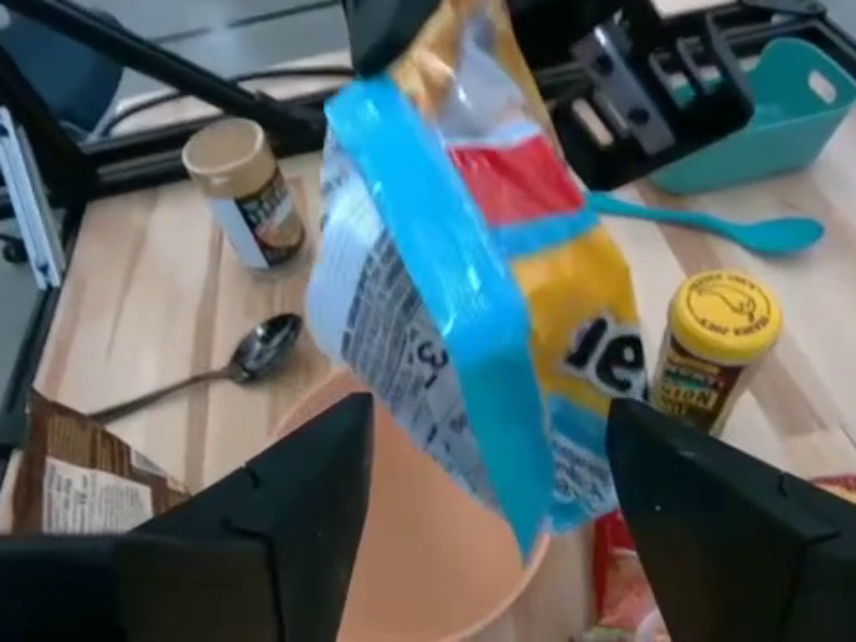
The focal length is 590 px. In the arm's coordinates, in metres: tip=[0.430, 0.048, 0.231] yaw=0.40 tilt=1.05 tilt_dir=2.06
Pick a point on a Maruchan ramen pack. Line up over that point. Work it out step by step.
Maruchan ramen pack: pixel (472, 294)
Where the gripper would land: (493, 420)
Offset right in the picture ≈ 0.000 m
Offset up in the picture ≈ -0.001 m
Picture right, in the arm's axes = (cos(yaw), sin(yaw)) = (cos(0.40), sin(0.40)) = (0.921, 0.389)
Picture up, in the arm's axes = (-sin(yaw), cos(yaw)) = (-0.389, 0.921)
Move = offset right * picture right + offset up * picture up = 0.000 * (0.921, 0.389) + (-0.001) * (-0.389, 0.921) = (0.000, -0.001) m
New position = tip + move = (0.430, 0.048) + (0.000, -0.001) = (0.430, 0.047) m
Length of the move = sqrt(0.000^2 + (-0.001)^2) = 0.001 m
Already lined up (within 0.02 m)? 0.001 < 0.02, so yes
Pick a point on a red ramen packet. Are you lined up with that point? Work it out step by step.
Red ramen packet: pixel (621, 612)
Where the gripper would land: (493, 420)
Offset right in the picture ≈ 0.046 m
Offset up in the picture ≈ 0.010 m (measured parallel to the ground, though from here the point appears below the landing spot)
Picture right, in the arm's axes = (cos(yaw), sin(yaw)) = (cos(0.40), sin(0.40)) = (0.921, 0.389)
Picture up, in the arm's axes = (-sin(yaw), cos(yaw)) = (-0.389, 0.921)
Move = offset right * picture right + offset up * picture up = 0.046 * (0.921, 0.389) + 0.010 * (-0.389, 0.921) = (0.038, 0.027) m
New position = tip + move = (0.430, 0.048) + (0.038, 0.027) = (0.468, 0.075) m
Length of the move = sqrt(0.038^2 + 0.027^2) = 0.047 m
Lined up (within 0.02 m)? 0.047 >= 0.02, so no
